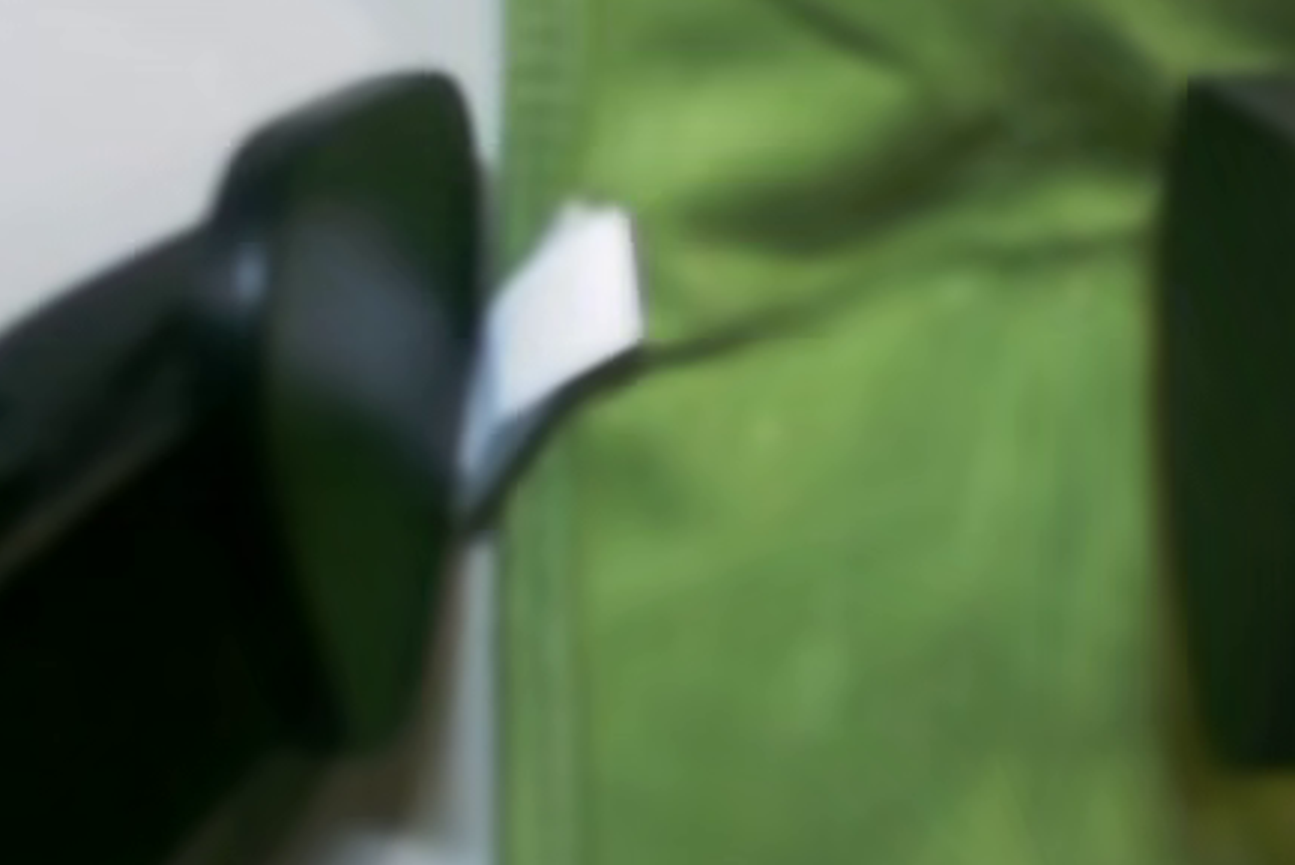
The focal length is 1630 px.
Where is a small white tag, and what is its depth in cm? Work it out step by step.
Location: (572, 300)
Endpoints: (461, 469), (632, 234)
Size in the image = sqrt((632 - 461)^2 + (469 - 234)^2) = 291 px
Physical size ≈ 1.9 cm
Depth = focal length * physical size / size in the image = 1630 * 1.9 / 291 = 10.6 cm
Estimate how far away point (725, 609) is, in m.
0.116
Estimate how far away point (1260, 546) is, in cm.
8.9
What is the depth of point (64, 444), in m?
0.073
